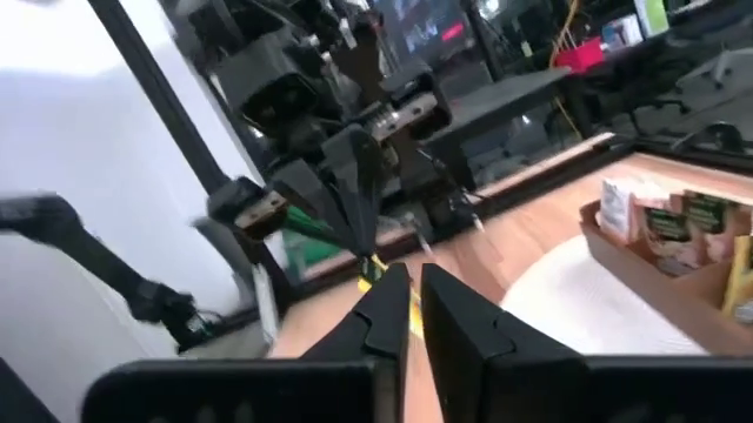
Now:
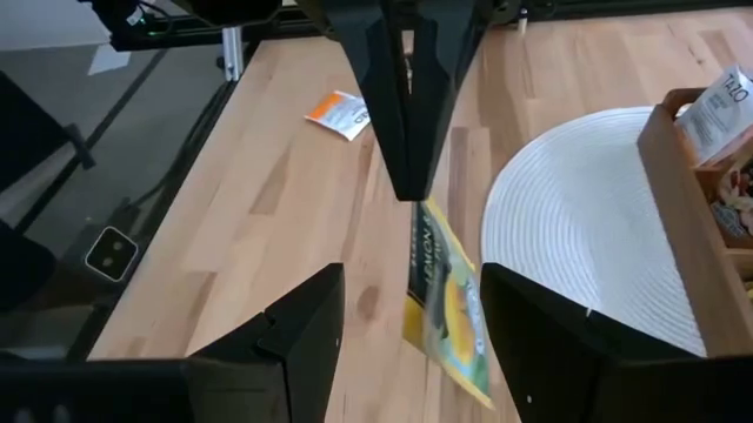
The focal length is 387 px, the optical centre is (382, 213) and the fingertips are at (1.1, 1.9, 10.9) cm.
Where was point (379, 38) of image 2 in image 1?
[307, 172]
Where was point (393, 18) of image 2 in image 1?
[314, 166]
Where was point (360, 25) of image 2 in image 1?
[296, 168]
